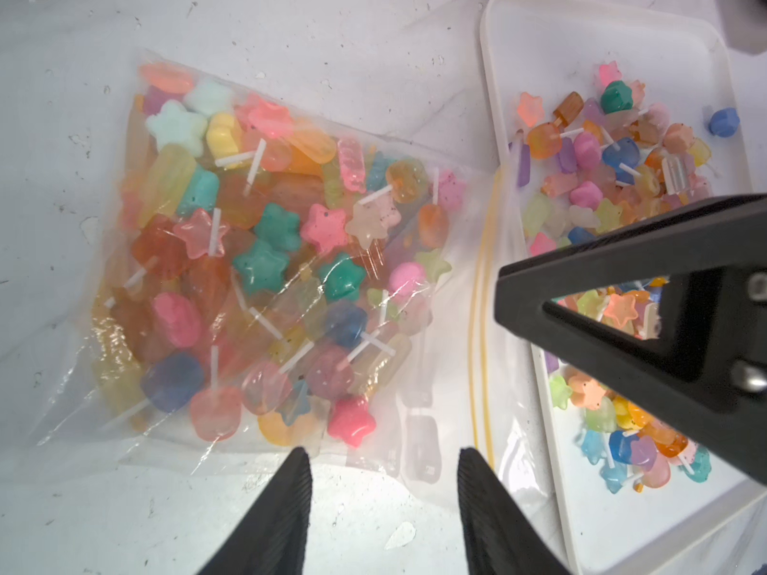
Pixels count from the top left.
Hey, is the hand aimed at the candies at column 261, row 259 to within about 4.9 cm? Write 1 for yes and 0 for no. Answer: 0
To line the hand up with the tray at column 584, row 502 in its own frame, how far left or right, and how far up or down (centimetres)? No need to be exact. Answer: 13 cm to the right / 13 cm down.
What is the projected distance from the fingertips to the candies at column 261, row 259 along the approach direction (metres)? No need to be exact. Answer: 0.07 m.
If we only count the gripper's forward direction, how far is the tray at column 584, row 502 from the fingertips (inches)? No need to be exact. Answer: 3 in.
